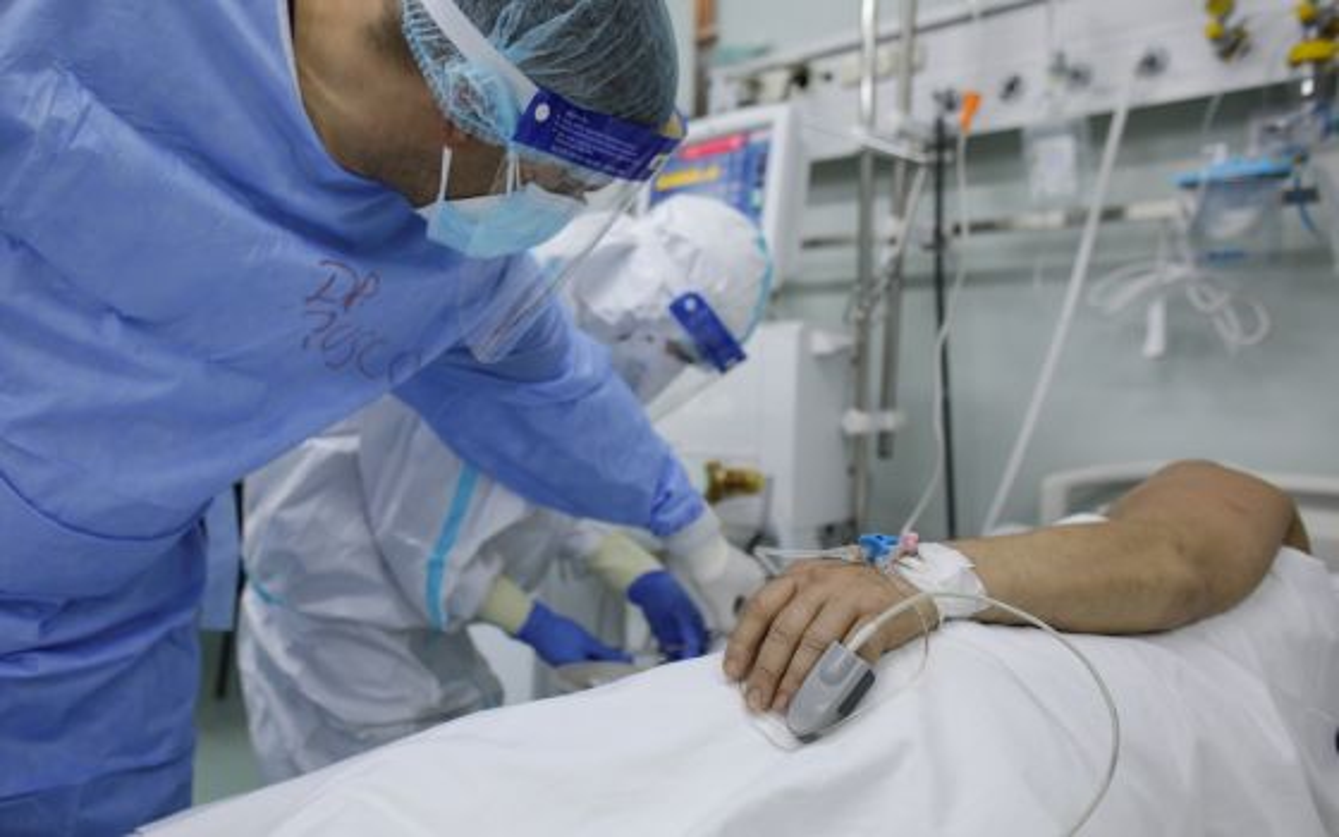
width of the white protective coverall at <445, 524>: 1.8 ft.
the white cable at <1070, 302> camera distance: 5.6 ft.
